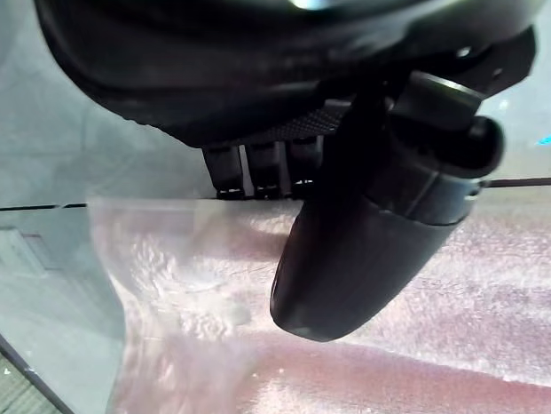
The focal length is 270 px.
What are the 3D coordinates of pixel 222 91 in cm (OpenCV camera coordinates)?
(-1.1, -2.4, 5.7)

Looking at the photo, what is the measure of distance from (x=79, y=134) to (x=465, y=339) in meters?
0.343

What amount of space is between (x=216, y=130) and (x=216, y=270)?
96mm

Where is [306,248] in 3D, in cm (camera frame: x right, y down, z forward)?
(0.8, 1.1, 7.1)

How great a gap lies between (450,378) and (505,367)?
0.95 inches

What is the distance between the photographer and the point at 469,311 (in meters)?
0.111

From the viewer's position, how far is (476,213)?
0.109 meters

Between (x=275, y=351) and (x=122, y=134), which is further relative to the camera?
(x=122, y=134)

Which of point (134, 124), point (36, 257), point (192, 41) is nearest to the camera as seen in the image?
point (192, 41)

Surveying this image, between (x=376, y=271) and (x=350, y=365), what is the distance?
4.32 inches

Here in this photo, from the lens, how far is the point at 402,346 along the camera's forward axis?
0.125m

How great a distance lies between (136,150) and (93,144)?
2.18 inches

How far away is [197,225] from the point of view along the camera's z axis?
0.149 m

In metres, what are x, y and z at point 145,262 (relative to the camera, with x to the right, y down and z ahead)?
(-0.081, 0.035, 0.169)

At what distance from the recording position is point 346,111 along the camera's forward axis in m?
0.061

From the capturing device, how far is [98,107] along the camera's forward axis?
9.69 inches

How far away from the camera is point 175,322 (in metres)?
0.193

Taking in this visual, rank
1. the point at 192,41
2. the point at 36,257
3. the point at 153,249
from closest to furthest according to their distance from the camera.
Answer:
the point at 192,41 → the point at 153,249 → the point at 36,257

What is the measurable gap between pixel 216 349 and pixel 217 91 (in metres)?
0.177

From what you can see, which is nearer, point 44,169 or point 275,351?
point 275,351

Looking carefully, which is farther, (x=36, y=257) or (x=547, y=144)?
(x=36, y=257)

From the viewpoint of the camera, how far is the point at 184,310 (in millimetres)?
182

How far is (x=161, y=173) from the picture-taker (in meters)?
0.246
